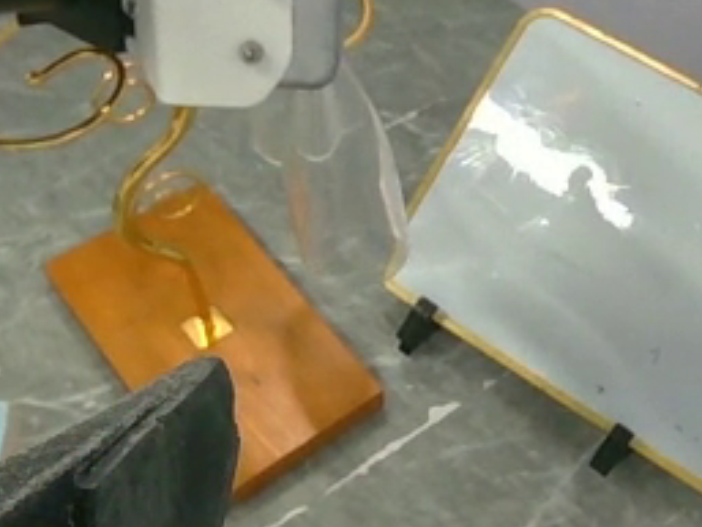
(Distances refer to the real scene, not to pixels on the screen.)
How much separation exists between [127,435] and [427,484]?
54.6 cm

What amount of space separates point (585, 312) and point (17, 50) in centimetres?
50.6

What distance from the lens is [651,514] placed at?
0.621 metres

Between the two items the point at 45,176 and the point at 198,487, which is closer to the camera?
the point at 198,487

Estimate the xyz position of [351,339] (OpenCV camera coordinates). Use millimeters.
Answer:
(2, 49, 706)

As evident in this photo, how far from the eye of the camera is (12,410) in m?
0.676

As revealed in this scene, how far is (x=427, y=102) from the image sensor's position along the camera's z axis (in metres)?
0.834

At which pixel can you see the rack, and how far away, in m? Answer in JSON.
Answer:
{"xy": [192, 320], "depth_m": 0.701}

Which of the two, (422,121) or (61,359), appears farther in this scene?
(422,121)

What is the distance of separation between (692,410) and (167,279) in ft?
1.124

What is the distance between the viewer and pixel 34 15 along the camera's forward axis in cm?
35.9

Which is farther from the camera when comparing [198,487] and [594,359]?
[594,359]

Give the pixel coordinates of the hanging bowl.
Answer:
[331, 162]

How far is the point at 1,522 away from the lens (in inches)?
3.57

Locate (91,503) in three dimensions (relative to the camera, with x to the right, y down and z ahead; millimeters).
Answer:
(-23, 21, 101)

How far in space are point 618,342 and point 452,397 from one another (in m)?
0.112

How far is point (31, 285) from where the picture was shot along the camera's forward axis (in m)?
0.748

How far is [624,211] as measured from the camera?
643 millimetres

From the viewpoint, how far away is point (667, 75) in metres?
0.643
